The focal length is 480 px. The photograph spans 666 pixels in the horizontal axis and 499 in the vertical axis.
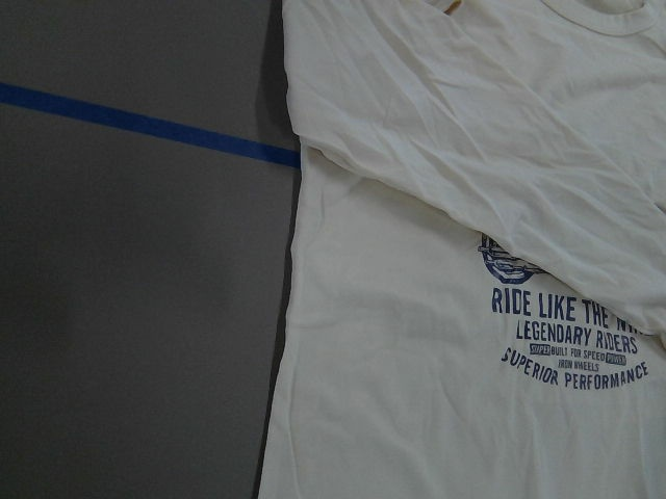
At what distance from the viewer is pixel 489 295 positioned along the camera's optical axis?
31.2 centimetres

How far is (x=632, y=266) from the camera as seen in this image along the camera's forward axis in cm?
36.1

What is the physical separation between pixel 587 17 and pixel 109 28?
1.158ft

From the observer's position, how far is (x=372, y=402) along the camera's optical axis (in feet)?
0.901

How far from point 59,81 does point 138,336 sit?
13.4 cm

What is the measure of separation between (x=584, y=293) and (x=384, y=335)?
157mm

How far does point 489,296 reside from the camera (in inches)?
12.28

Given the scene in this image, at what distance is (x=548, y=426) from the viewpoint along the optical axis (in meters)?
0.316

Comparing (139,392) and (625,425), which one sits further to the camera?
(625,425)

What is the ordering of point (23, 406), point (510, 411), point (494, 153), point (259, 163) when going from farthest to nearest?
1. point (494, 153)
2. point (510, 411)
3. point (259, 163)
4. point (23, 406)

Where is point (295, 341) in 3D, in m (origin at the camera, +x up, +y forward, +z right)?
(-0.049, 0.266, -0.021)

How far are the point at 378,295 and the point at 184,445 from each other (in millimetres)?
131

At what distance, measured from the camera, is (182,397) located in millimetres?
246

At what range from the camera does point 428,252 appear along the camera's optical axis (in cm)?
30.1

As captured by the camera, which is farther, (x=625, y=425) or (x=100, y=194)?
(x=625, y=425)

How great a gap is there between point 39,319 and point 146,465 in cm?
8.7

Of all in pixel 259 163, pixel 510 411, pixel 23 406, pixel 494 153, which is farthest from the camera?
pixel 494 153

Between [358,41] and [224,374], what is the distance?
0.219 m

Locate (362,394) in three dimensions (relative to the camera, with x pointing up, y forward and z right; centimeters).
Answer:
(-8.0, 27.3, 1.6)

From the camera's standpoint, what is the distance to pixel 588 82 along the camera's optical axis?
37.5cm

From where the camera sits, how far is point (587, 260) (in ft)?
1.136

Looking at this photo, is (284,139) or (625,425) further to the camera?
(625,425)

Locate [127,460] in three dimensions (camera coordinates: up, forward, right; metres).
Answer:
(-0.101, 0.234, -0.100)
